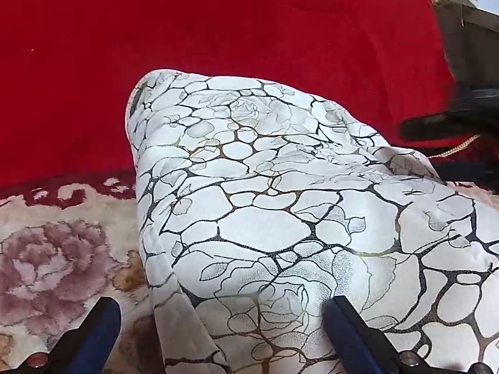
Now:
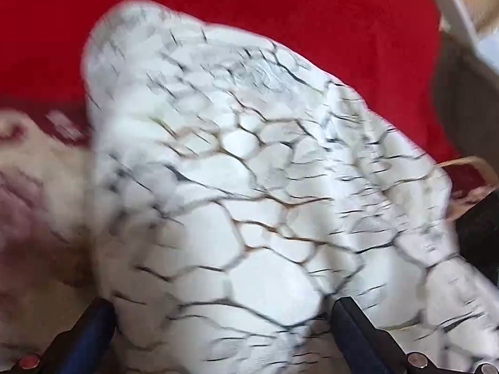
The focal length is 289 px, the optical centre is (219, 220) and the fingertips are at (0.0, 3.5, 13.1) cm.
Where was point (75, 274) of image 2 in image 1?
[126, 282]
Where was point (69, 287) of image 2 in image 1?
[122, 292]
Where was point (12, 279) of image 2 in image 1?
[80, 292]
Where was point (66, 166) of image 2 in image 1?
[119, 213]
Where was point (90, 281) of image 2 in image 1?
[139, 284]
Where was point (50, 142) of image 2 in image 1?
[106, 199]
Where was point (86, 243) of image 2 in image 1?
[136, 261]
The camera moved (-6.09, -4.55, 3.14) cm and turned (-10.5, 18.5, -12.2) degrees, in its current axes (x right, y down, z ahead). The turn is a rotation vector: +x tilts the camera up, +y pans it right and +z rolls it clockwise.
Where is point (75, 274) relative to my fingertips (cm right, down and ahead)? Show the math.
Same point in image 1: (126, 282)
Lens distortion: significant, but it mostly cancels in the depth
With the camera's turn undone = (126, 282) rotated by (10.5, -18.5, 12.2) degrees = (2, 199)
Disparity in y = 199 - 274 = -75 px
Pixels from centre = 199 - 220 = -21 px
Depth = (focal length × move down - pixels from centre × move ahead) / disparity = (289 × (-4.55) - (-21) × 3.14) / (-75) = (-1314.95 - (-65.94)) / (-75) = -1249.01 / (-75) = 16.7 cm
Right of the camera ≈ -9.3 cm
Down from the camera ≈ 3.5 cm
From the fingertips = (right, down, depth) - fingertips = (-9.3, 3.5, 16.7) - (0.0, 3.5, 13.1) = (-9.3, 0.0, 3.6) cm
Between the fingers? no
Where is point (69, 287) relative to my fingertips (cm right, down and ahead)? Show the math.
Same point in image 1: (122, 292)
Lens distortion: significant, but it mostly cancels in the depth
With the camera's turn undone = (122, 292) rotated by (10.5, -18.5, 12.2) degrees = (-5, 209)
Disparity in y = 209 - 287 = -78 px
Pixels from centre = 209 - 220 = -11 px
Depth = (focal length × move down - pixels from centre × move ahead) / disparity = (289 × (-4.55) - (-11) × 3.14) / (-78) = (-1314.95 - (-34.54)) / (-78) = -1280.41 / (-78) = 16.4 cm
Right of the camera ≈ -9.6 cm
Down from the camera ≈ 4.3 cm
From the fingertips = (right, down, depth) - fingertips = (-9.6, 4.3, 16.4) - (0.0, 3.5, 13.1) = (-9.6, 0.8, 3.3) cm
Between the fingers? no
